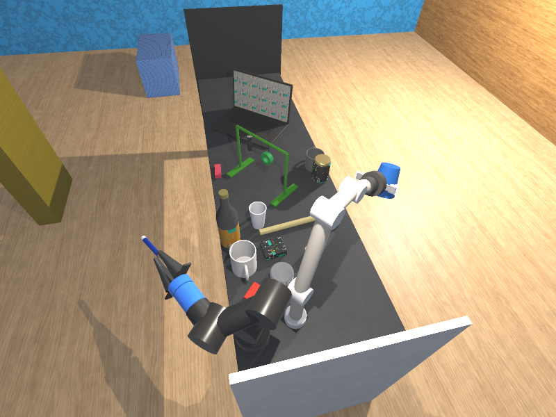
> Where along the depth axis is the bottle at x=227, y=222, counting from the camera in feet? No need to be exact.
~3 feet
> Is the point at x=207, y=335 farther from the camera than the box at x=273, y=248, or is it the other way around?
The box at x=273, y=248
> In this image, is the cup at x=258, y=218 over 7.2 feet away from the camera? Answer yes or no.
No
